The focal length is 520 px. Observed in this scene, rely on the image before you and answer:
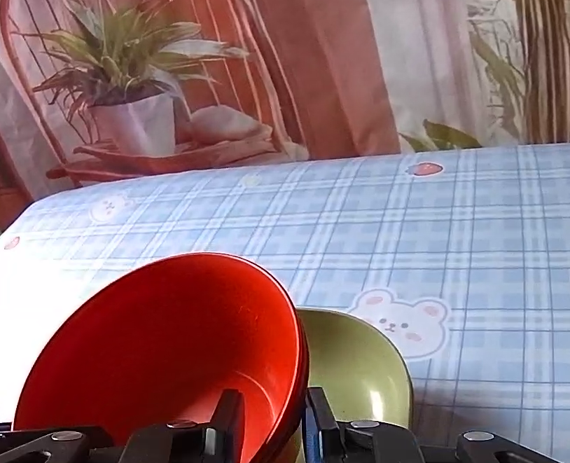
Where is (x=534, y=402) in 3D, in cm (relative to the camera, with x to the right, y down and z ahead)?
(12.5, 8.2, 22.9)

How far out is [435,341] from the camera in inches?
11.08

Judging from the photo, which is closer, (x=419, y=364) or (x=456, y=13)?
(x=419, y=364)

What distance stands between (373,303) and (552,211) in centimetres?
14.8

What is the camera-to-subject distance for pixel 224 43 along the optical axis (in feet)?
1.797

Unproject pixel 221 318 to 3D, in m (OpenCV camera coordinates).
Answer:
(-0.024, 0.033, 0.194)

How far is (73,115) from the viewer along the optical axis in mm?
700

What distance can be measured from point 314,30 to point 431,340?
352mm

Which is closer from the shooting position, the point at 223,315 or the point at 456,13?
the point at 223,315

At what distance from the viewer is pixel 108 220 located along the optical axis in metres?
0.520

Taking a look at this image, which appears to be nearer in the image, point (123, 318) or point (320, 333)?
point (123, 318)

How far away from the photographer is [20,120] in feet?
2.476

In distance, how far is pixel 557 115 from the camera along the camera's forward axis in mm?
463

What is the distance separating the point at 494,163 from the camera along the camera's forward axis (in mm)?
404

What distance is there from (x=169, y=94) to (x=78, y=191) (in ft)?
0.550

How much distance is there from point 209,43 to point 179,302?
42.8 centimetres

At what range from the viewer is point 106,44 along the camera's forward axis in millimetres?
595

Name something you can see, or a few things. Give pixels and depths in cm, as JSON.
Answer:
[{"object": "red bowls", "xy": [169, 370], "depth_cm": 20.1}, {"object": "green plate", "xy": [365, 370], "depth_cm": 24.1}]
